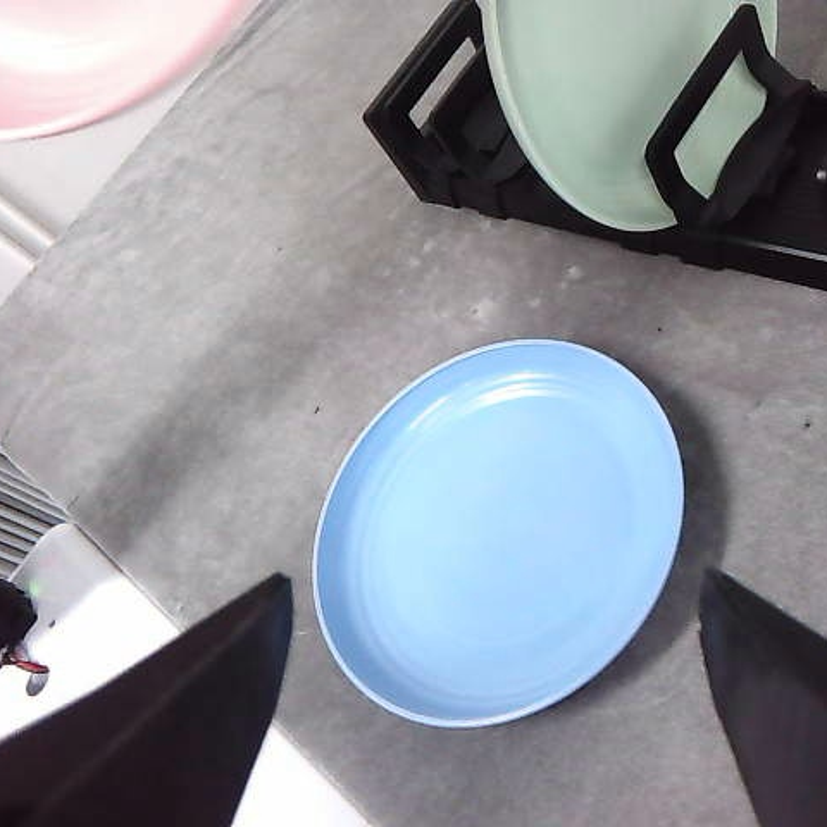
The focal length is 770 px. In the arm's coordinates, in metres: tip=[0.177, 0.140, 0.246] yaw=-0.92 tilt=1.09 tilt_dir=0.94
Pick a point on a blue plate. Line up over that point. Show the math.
Blue plate: pixel (500, 526)
Where the gripper would land: (784, 825)
Offset right in the image ≈ -0.106 m
Offset up in the image ≈ 0.138 m
Image right, in the arm's axes = (cos(yaw), sin(yaw)) = (cos(-0.92), sin(-0.92)) = (0.606, -0.796)
Image up, in the arm's axes = (-sin(yaw), cos(yaw)) = (0.796, 0.606)
Move = offset right × image right + offset up × image up = -0.106 × (0.606, -0.796) + 0.138 × (0.796, 0.606) = (0.046, 0.168) m
Goal = tip + move = (0.177, 0.140) + (0.046, 0.168) = (0.223, 0.308) m
Length of the move = √(0.046² + 0.168²) = 0.174 m
Already lined up (within 0.02 m)? 0.174 ≥ 0.02, so no
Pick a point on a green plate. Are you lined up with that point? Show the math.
Green plate: pixel (617, 104)
Where the gripper would land: (784, 825)
Offset right in the image ≈ 0.002 m
Offset up in the image ≈ 0.321 m
Image right, in the arm's axes = (cos(yaw), sin(yaw)) = (cos(-0.92), sin(-0.92)) = (0.606, -0.796)
Image up, in the arm's axes = (-sin(yaw), cos(yaw)) = (0.796, 0.606)
Move = offset right × image right + offset up × image up = 0.002 × (0.606, -0.796) + 0.321 × (0.796, 0.606) = (0.257, 0.193) m
Goal = tip + move = (0.177, 0.140) + (0.257, 0.193) = (0.434, 0.333) m
Length of the move = √(0.257² + 0.193²) = 0.321 m
Lined up (within 0.02 m)? 0.321 ≥ 0.02, so no
